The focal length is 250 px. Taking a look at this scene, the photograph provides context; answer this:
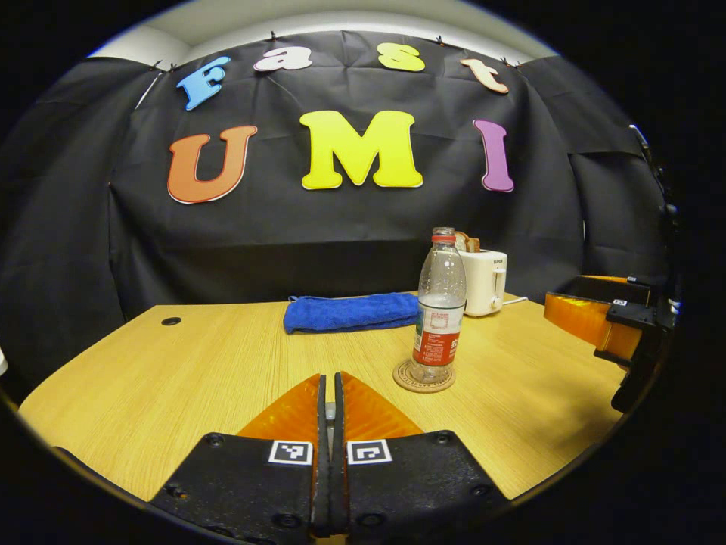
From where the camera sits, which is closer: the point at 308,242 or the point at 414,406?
the point at 414,406

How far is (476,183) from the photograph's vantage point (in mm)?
644

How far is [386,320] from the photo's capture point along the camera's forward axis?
1.536ft

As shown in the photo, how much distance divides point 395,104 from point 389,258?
0.558m

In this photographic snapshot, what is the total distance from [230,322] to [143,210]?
0.514 meters

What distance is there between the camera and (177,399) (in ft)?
0.640

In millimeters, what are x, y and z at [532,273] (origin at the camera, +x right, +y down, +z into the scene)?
(625, 3, 732)

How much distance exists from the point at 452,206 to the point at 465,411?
600 millimetres

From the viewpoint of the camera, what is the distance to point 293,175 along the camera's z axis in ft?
1.919

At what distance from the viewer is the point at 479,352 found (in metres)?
0.356

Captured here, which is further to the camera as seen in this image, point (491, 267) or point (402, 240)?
point (402, 240)

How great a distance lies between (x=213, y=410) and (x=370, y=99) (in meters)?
0.899

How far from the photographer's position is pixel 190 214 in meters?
0.539

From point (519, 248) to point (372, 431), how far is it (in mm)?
853

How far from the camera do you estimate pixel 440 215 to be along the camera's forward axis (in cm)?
65.0

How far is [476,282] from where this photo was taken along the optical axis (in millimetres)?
483

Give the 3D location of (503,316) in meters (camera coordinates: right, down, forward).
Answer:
(0.337, 0.116, 0.500)

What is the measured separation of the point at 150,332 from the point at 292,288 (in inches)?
15.41

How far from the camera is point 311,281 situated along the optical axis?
0.633m

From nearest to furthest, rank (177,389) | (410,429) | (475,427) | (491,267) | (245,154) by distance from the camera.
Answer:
(410,429) → (475,427) → (177,389) → (491,267) → (245,154)

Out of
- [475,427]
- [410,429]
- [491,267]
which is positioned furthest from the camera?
[491,267]

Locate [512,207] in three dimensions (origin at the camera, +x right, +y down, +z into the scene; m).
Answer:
(0.517, -0.246, 0.688)

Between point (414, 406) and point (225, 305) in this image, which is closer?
point (414, 406)
